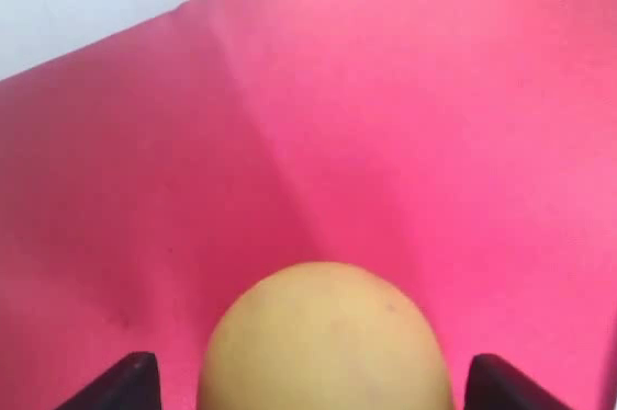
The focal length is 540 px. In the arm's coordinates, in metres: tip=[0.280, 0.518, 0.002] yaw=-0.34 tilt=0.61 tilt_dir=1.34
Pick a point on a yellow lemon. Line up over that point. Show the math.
Yellow lemon: at (324, 385)
Going straight down, the gripper lands at: (308, 385)
Gap right in the image: about 0.004 m
Gap up in the image: about 0.000 m
Image right, in the arm's axes = (cos(yaw), sin(yaw)) = (cos(-0.34), sin(-0.34)) = (0.943, -0.333)
Image up, in the arm's axes = (-sin(yaw), cos(yaw)) = (0.333, 0.943)
Move = gap right * image right + gap up * image up = 0.004 * (0.943, -0.333) + 0.000 * (0.333, 0.943) = (0.004, -0.001) m
New position = tip + move = (0.280, 0.518) + (0.004, -0.001) = (0.284, 0.517) m
Distance to move = sqrt(0.004^2 + (-0.001)^2) = 0.004 m
Lined up before moving (within 0.02 m)? 0.004 < 0.02, so yes
